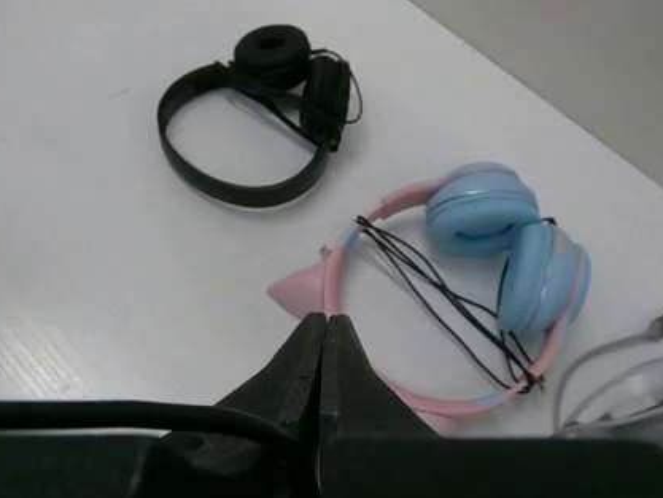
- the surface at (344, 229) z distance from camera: 50.9 cm
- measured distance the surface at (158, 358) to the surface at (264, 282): 9.5 cm
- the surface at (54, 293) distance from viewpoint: 44.2 cm
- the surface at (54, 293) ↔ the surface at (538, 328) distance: 34.2 cm
